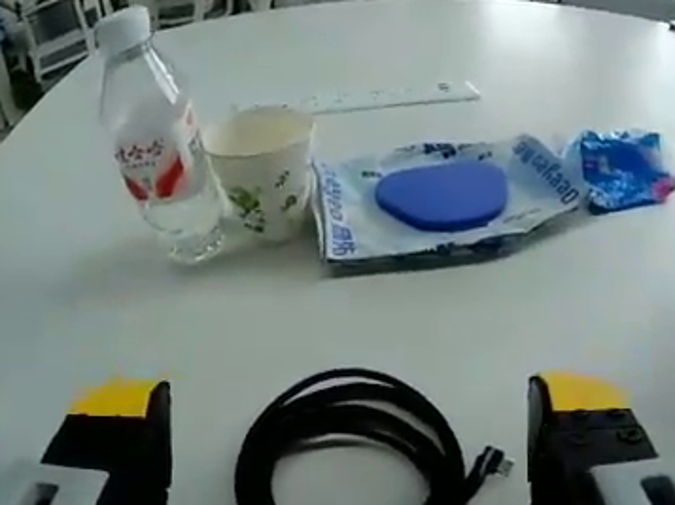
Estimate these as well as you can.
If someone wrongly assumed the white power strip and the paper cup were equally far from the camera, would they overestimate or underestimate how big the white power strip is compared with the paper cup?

Underestimate

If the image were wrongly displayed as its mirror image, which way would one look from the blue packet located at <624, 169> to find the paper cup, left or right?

Right

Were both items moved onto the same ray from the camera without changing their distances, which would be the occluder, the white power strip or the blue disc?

The blue disc

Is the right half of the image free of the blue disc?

No

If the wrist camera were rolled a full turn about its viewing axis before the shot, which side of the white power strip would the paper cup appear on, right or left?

Left

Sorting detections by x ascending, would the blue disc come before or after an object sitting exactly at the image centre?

After

